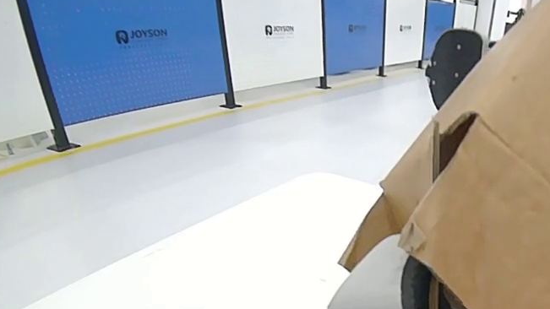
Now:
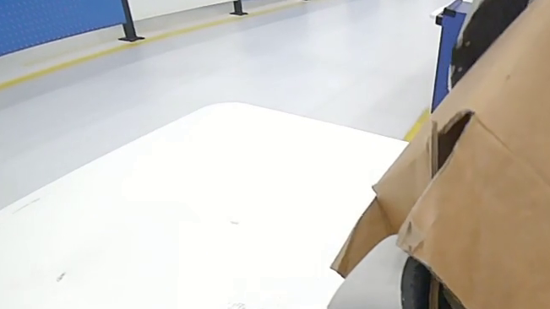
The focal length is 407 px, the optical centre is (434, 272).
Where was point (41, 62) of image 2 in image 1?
[152, 122]
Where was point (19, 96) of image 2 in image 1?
[131, 149]
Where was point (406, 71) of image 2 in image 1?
hidden
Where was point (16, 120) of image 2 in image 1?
[126, 170]
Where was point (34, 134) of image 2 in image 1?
[140, 183]
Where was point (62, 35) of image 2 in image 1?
[173, 100]
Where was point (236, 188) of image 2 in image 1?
[324, 249]
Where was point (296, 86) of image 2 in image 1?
[369, 151]
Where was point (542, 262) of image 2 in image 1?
moved
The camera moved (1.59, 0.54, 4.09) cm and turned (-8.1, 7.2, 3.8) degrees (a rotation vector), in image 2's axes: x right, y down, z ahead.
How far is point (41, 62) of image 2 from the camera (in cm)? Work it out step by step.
In image 1: (152, 122)
Lens distortion: too large to triangulate
Depth by eye ~ 234.1 cm
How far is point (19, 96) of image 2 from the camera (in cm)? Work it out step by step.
In image 1: (131, 149)
Lens distortion: too large to triangulate
Depth by eye ~ 201.9 cm
